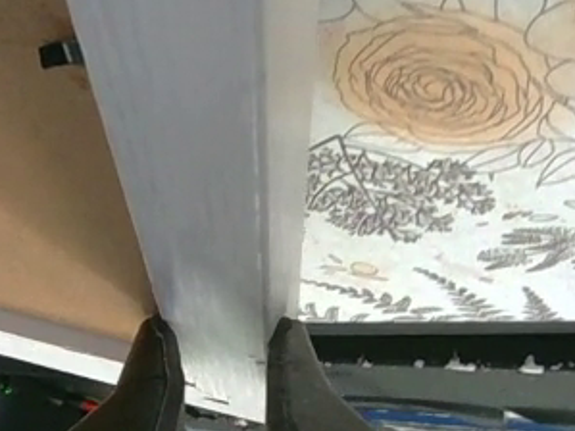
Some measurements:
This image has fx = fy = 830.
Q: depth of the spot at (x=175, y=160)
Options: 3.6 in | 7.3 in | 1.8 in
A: 3.6 in
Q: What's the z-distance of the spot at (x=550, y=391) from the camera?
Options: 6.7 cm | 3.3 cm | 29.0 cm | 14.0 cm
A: 29.0 cm
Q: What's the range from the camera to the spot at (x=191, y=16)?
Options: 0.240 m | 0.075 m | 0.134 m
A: 0.075 m
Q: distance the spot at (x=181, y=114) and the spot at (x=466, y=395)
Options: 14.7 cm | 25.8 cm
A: 25.8 cm
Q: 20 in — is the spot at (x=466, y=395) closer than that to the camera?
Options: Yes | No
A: Yes
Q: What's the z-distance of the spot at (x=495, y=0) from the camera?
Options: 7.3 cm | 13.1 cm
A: 13.1 cm
